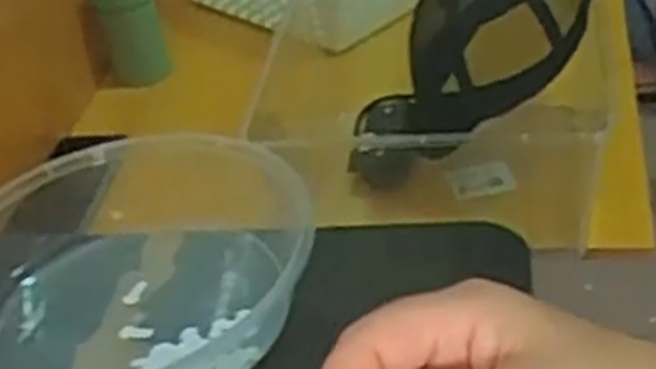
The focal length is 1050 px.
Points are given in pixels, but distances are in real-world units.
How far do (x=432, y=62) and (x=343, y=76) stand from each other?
0.200m

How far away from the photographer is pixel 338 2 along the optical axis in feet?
4.038

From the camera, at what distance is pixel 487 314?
336 mm

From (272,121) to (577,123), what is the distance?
1.146 ft

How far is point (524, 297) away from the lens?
34.1cm

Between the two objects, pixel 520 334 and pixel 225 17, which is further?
pixel 225 17

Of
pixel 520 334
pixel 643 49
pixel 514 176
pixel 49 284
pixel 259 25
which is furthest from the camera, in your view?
pixel 643 49

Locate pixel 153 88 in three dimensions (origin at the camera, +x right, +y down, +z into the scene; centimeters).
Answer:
(-20.5, -11.4, 128.4)

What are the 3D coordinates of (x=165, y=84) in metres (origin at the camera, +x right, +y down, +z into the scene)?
(-0.190, -0.117, 1.277)

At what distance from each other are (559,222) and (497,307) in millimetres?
687

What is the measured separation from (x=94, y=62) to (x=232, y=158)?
2.622 feet

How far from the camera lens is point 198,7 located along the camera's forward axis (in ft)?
4.820

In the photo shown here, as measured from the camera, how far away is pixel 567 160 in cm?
93.3

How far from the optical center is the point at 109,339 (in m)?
0.526

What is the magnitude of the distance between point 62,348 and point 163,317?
0.051 meters

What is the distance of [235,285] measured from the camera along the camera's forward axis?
542 mm

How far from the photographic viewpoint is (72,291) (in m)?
0.556

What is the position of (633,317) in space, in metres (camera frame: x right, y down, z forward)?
(0.452, 0.198, 1.521)

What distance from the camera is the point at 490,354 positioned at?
1.083ft

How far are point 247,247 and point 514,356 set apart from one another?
26.4cm

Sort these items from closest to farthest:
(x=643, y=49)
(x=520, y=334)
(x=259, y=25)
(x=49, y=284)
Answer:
(x=520, y=334) < (x=49, y=284) < (x=259, y=25) < (x=643, y=49)

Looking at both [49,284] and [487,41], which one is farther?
[487,41]

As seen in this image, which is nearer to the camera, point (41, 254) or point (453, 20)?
point (41, 254)
